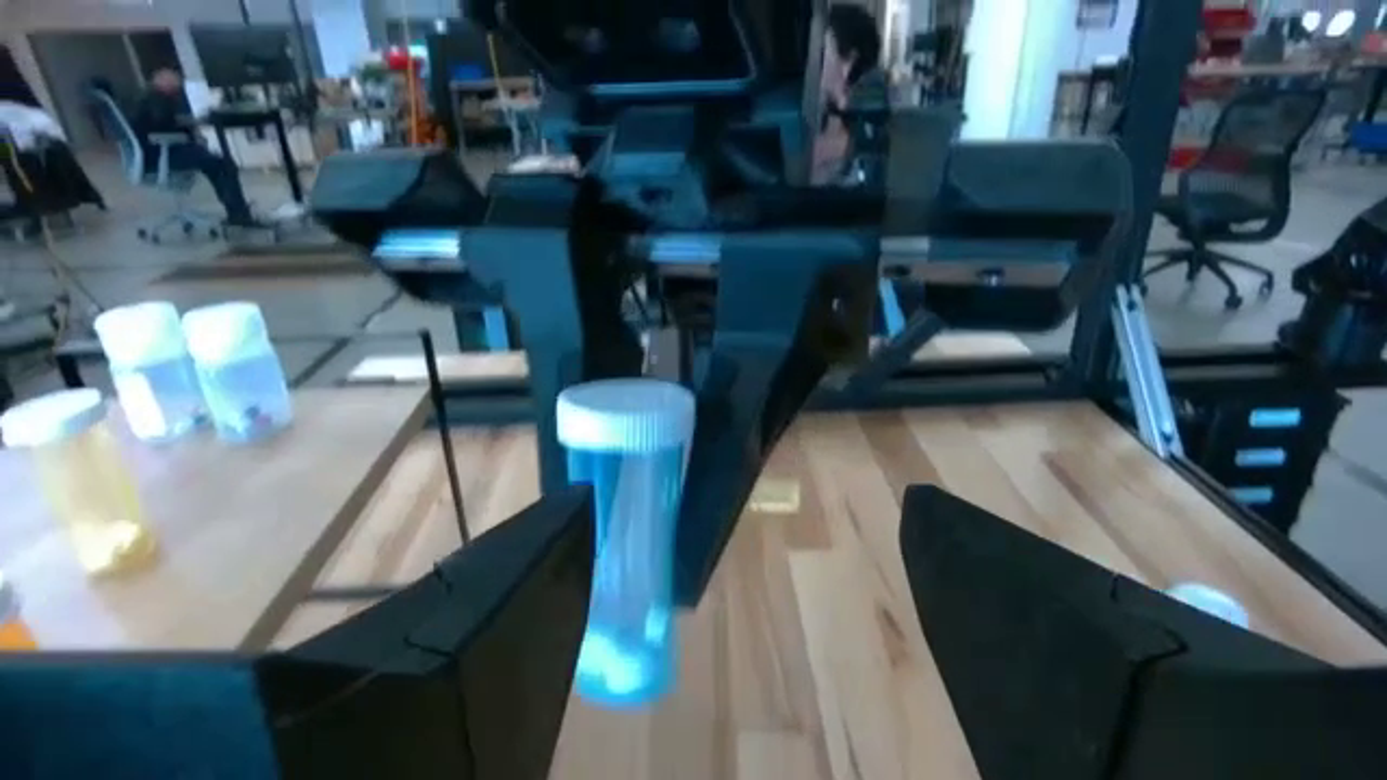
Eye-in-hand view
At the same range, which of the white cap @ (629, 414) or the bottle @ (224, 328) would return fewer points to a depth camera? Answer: the white cap
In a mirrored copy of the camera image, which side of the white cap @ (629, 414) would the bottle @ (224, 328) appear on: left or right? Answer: right
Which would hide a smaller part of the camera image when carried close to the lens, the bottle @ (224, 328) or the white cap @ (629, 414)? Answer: the white cap
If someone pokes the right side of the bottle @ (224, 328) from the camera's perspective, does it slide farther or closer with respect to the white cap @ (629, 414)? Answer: farther
